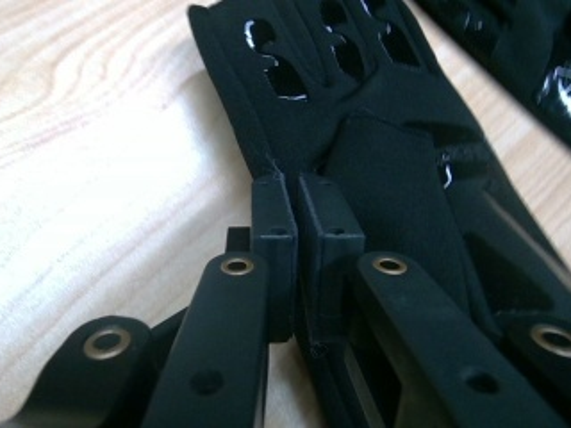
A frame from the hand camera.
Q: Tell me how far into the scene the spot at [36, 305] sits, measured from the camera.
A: The spot at [36, 305] has a depth from the camera of 9.8 centimetres.
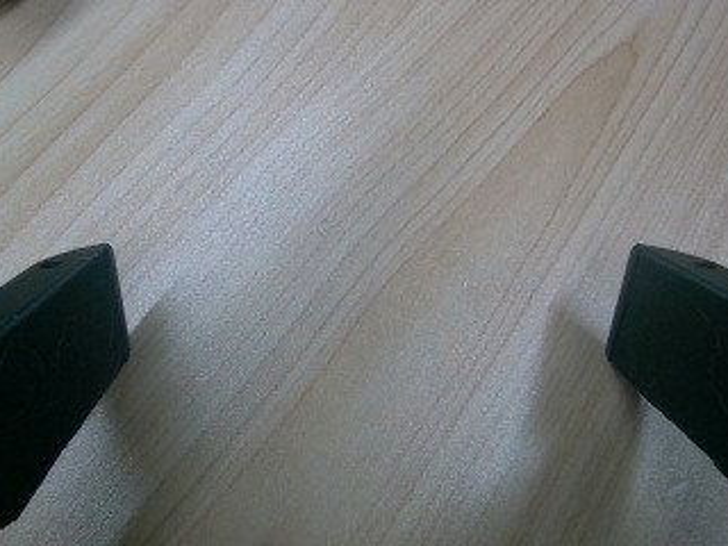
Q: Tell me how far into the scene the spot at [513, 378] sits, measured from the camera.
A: The spot at [513, 378] has a depth from the camera of 9.6 centimetres.
